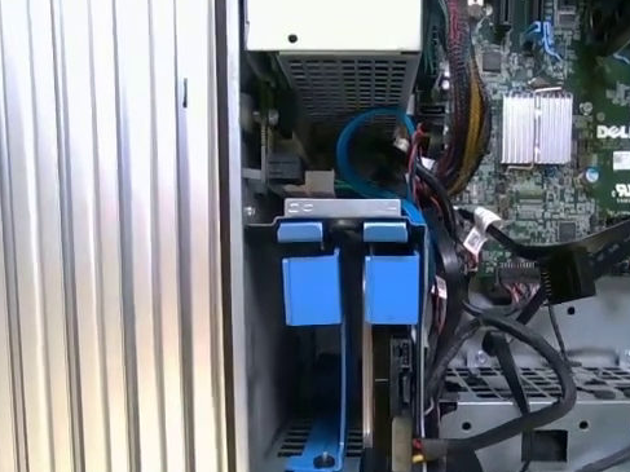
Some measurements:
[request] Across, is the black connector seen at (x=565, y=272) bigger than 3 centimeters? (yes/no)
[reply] No
